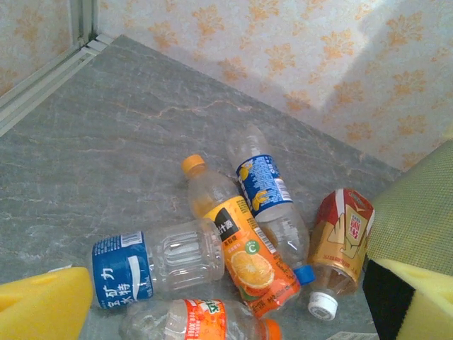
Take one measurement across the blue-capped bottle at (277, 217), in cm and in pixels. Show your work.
Actual size ~ 22.6 cm
Edge pixels: (238, 130), (307, 283)
Size in the image = sqrt((307 - 238)**2 + (283 - 130)**2) = 168 px
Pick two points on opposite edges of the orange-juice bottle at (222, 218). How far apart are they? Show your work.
Actual size ~ 20.4 cm
Edge pixels: (184, 160), (281, 306)
Size in the image = sqrt((281 - 184)**2 + (306 - 160)**2) = 175 px
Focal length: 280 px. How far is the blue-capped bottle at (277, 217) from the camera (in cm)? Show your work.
Depth = focal length * actual size / size in the image = 280 * 22.6 / 168 = 37.7 cm
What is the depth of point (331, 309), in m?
0.308
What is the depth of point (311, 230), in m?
0.424
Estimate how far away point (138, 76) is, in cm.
48.3
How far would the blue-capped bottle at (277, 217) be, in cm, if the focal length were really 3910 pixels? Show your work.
Depth = focal length * actual size / size in the image = 3910 * 22.6 / 168 = 526.0 cm
